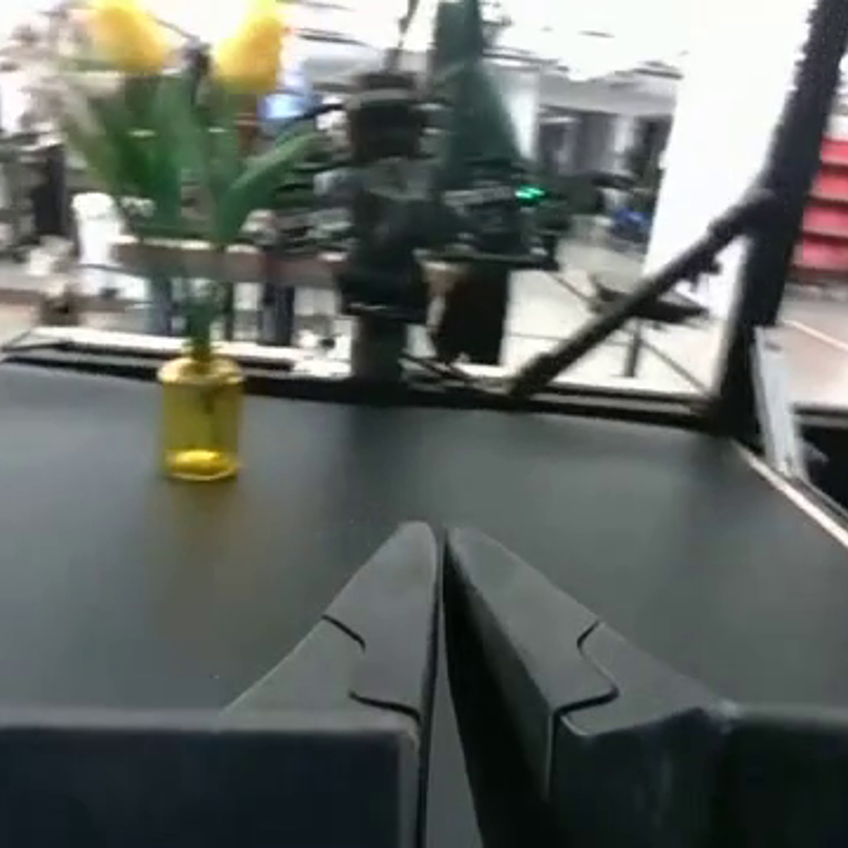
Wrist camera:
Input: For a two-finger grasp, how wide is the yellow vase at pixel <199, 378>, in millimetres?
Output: roughly 56 millimetres
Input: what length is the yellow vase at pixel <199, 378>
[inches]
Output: roughly 3.5 inches
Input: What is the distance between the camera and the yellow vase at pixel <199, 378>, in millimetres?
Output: roughly 544 millimetres
